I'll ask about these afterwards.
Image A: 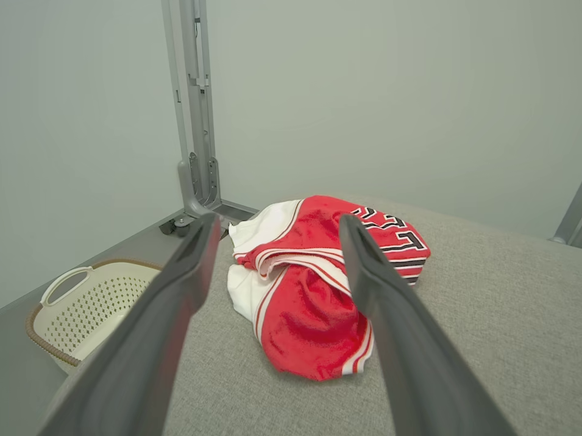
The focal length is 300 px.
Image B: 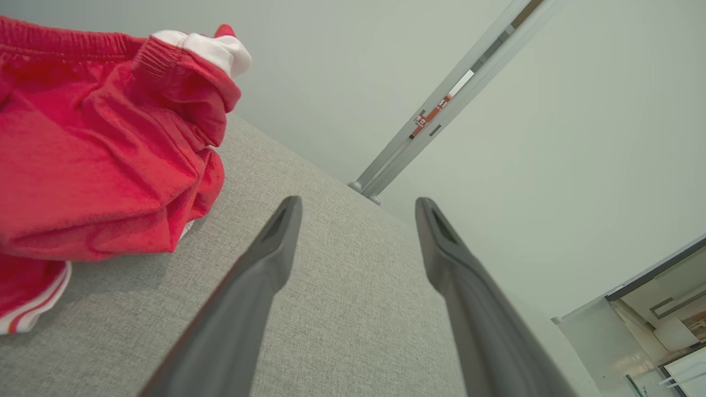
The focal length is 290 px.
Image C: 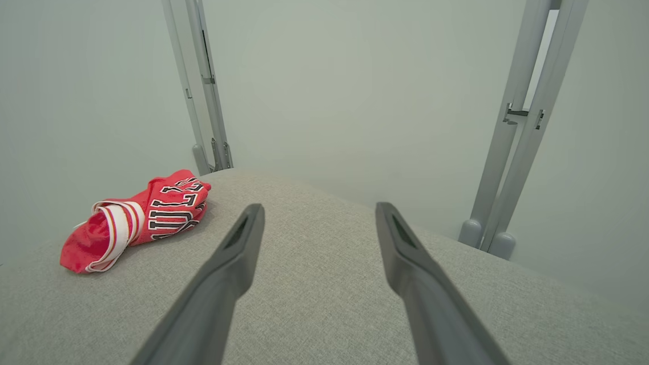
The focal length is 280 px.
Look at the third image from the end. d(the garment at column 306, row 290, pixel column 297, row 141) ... 679 mm.
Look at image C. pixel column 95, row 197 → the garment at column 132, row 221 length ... 722 mm.
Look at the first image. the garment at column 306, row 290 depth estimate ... 246 mm.
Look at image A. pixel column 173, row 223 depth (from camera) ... 994 mm.
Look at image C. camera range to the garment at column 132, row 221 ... 373 mm.
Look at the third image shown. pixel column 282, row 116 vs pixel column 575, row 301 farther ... Pixel column 282, row 116.
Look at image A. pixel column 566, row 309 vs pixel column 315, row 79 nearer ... Pixel column 566, row 309.
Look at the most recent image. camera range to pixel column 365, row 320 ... 275 mm.
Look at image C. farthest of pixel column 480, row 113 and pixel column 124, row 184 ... Pixel column 124, row 184.
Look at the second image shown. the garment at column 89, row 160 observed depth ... 141 mm.
